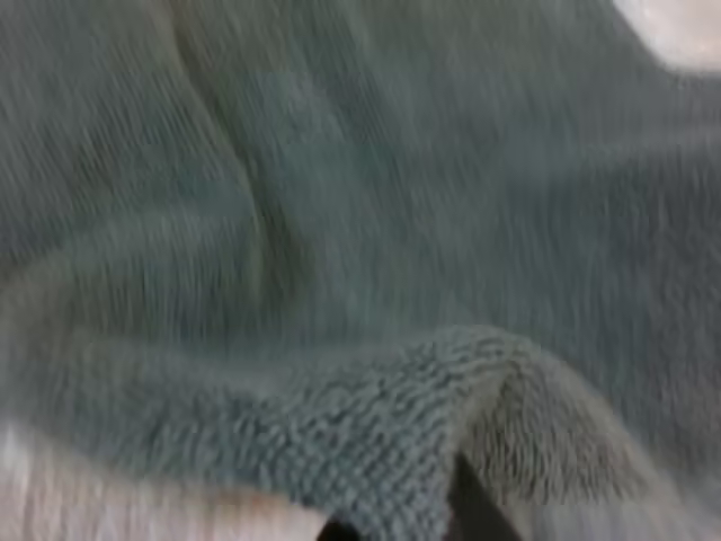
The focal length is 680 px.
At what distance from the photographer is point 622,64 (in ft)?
0.581

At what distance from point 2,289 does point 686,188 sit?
0.436 feet

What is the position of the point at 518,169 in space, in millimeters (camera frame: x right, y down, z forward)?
(32, -26, 157)

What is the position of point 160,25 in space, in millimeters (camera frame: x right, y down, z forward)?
(-42, -50, 134)

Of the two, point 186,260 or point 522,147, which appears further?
point 522,147

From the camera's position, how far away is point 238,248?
121 mm

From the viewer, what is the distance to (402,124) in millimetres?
149

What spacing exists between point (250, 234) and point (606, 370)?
7.6 cm

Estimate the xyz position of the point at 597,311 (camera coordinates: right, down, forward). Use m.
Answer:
(0.046, 0.006, 0.144)

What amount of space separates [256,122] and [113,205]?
0.033 meters

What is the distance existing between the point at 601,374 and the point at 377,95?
0.245 ft

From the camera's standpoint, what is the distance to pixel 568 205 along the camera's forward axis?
153mm

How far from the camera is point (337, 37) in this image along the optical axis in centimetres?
14.9

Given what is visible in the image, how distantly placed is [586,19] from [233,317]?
12.4 centimetres

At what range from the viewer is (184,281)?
0.114 metres

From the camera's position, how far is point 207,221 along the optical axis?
12.0 cm

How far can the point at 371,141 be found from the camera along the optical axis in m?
0.144

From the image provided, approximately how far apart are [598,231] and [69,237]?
0.105m

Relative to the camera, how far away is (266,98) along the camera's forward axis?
13.8cm

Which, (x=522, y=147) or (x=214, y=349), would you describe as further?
(x=522, y=147)
